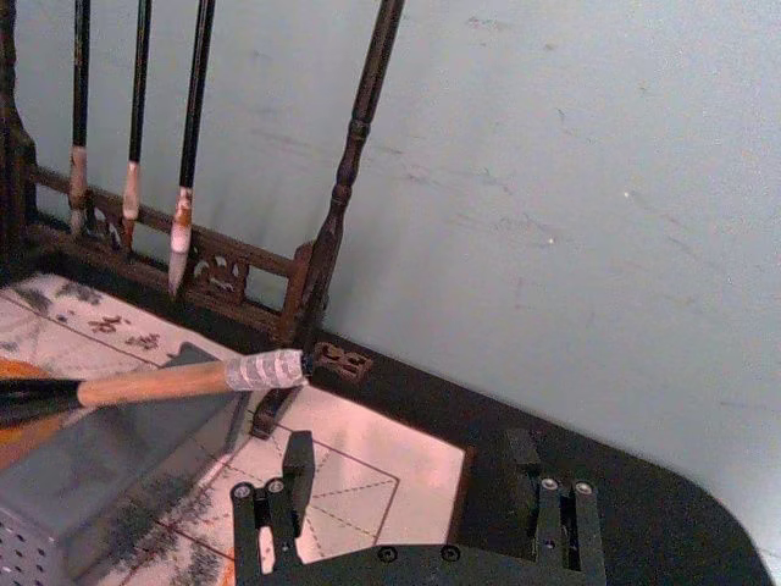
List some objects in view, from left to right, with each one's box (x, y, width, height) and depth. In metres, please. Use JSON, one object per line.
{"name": "dark wooden brush rack", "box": [0, 0, 404, 435], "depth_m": 0.343}
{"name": "wooden handle brush", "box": [0, 350, 314, 77], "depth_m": 0.226}
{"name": "white calligraphy practice mat", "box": [0, 275, 465, 311], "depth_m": 0.320}
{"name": "gray plastic box", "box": [0, 393, 249, 193], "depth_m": 0.191}
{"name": "calligraphy brush", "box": [68, 0, 22, 236], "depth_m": 0.333}
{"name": "calligraphy brush", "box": [122, 0, 29, 253], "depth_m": 0.329}
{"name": "calligraphy brush", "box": [168, 0, 47, 298], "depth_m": 0.322}

